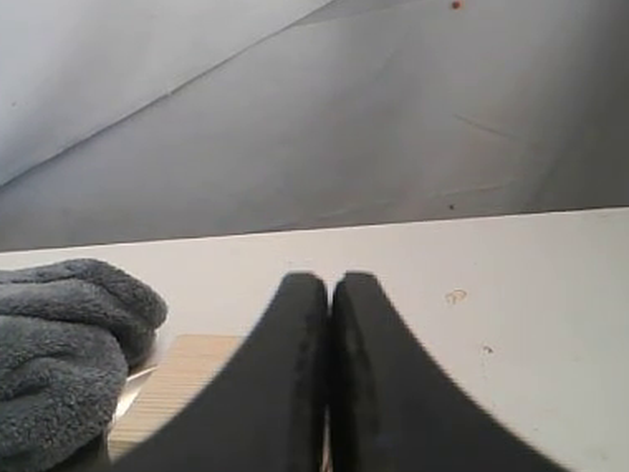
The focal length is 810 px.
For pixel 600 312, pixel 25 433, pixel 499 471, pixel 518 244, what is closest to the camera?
pixel 499 471

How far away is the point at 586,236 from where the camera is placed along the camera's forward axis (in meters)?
0.661

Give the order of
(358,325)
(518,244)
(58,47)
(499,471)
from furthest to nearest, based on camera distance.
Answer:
(58,47) → (518,244) → (358,325) → (499,471)

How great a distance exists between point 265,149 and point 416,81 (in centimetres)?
19.7

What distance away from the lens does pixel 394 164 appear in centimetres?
97.3

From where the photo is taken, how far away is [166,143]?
0.966 m

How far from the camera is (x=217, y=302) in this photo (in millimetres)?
620

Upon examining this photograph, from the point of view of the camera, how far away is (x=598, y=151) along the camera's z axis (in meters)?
0.943

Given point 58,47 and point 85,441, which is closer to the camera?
point 85,441

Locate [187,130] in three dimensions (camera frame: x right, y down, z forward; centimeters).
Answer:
(-15.0, -12.5, 95.7)

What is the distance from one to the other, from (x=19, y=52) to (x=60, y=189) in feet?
0.583

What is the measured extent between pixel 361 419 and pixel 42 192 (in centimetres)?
98.1

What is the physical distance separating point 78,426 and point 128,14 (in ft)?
1.803

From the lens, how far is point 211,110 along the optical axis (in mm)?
944

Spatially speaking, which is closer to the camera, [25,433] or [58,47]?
[25,433]

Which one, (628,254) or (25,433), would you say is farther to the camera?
(628,254)

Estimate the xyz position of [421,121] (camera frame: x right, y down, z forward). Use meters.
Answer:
(0.125, -0.133, 0.942)

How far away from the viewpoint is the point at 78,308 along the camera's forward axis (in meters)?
0.483

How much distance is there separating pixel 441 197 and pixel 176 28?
0.372 meters

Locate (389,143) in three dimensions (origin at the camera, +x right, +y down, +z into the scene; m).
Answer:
(0.089, -0.110, 0.960)

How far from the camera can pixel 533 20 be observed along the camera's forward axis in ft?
2.874

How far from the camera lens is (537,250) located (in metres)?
0.646

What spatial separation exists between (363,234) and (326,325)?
599 mm
